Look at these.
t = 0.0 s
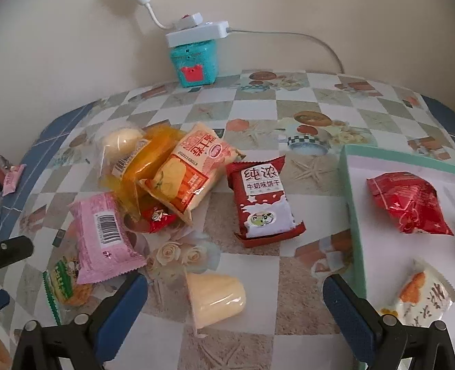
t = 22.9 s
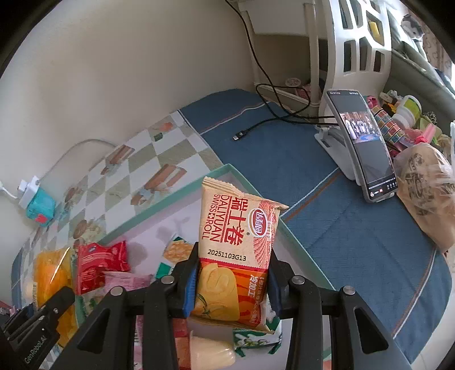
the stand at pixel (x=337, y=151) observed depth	0.230 meters
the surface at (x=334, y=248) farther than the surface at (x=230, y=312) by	0.082 meters
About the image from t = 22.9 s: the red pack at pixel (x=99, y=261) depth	0.160 meters
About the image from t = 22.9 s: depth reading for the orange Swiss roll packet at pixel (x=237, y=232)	0.099 meters
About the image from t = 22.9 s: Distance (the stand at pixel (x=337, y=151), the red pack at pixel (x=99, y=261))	0.369 meters
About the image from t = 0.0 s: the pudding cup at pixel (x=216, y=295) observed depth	0.115 meters
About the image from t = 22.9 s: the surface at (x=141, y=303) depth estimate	0.063 meters
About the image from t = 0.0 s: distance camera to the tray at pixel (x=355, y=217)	0.138 meters
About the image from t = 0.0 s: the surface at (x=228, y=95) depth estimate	0.342 meters
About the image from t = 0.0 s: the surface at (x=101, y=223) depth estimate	0.161 meters
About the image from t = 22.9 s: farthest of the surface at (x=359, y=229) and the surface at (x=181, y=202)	The surface at (x=181, y=202)
